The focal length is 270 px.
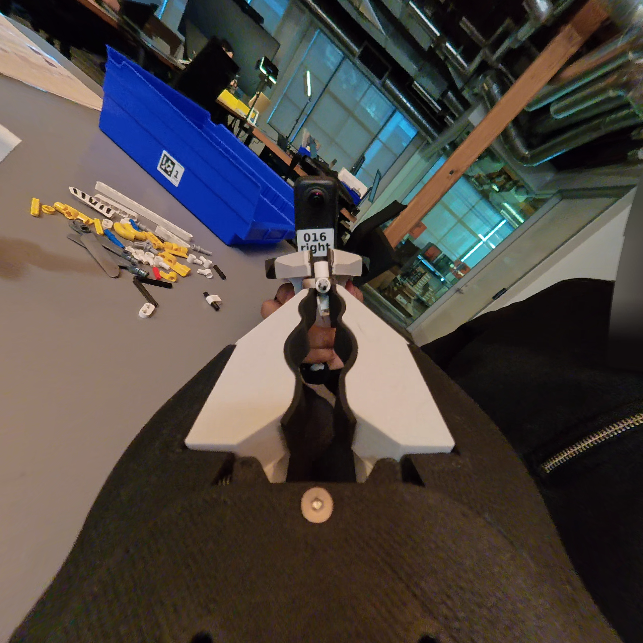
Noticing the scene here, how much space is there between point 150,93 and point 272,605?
516 millimetres

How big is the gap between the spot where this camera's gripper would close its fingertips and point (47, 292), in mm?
182

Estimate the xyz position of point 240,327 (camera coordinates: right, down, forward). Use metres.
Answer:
(-0.086, 0.006, 0.285)

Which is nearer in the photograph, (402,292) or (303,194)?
(303,194)

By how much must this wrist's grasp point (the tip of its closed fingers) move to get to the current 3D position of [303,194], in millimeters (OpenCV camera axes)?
(-17, -111, 113)

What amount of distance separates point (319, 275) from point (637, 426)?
22.8 centimetres

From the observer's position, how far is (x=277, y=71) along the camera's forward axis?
3222 mm

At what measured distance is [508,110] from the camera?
2.215 metres

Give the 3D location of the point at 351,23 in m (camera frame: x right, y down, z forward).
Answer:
(0.479, -4.768, 4.313)

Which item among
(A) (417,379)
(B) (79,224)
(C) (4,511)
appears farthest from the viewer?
(B) (79,224)

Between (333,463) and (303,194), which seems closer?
(333,463)

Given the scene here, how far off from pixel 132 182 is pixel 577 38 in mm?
3299

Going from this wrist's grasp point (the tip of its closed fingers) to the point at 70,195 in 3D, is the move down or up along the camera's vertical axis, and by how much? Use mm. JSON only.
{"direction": "up", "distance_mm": 106}

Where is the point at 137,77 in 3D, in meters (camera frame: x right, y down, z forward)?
(-0.242, -0.322, 0.356)

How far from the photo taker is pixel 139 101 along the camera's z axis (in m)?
0.367

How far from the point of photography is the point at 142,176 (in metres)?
0.387

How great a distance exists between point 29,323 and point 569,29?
3.459 meters

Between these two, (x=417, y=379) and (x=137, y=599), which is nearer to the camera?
(x=137, y=599)

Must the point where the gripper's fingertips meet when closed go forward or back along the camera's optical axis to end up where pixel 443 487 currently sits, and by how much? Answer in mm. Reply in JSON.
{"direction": "back", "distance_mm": 96}

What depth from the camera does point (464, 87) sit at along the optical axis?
11.764 feet

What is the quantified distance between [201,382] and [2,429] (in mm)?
117

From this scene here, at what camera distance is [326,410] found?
36.1 cm

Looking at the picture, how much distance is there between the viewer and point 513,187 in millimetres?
4177

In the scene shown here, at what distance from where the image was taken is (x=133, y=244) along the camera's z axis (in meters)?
0.262

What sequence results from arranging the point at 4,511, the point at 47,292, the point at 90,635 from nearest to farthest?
the point at 90,635 → the point at 4,511 → the point at 47,292

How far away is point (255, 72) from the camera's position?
4.447 meters

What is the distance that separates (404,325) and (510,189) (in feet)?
8.849
